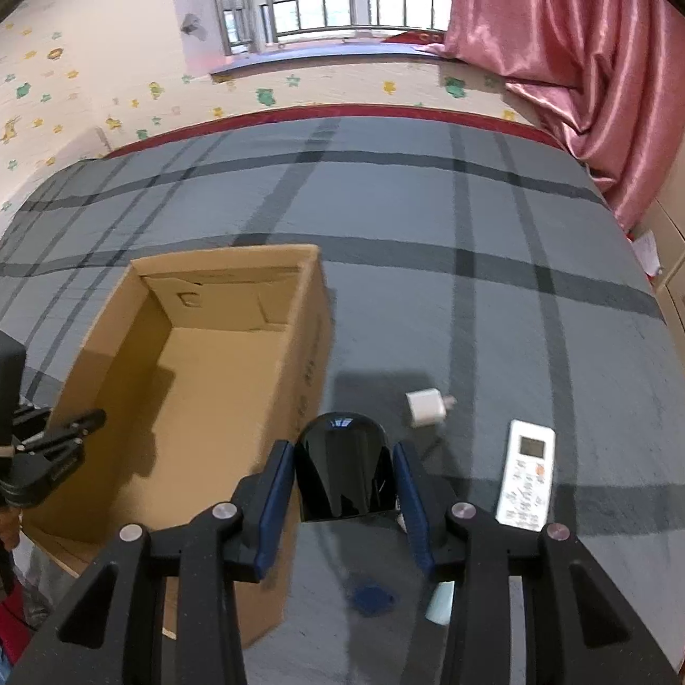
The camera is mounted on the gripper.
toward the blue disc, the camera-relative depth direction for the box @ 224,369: closer
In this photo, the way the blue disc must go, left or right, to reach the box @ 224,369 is left.
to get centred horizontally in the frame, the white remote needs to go left.
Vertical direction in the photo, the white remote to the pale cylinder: down.
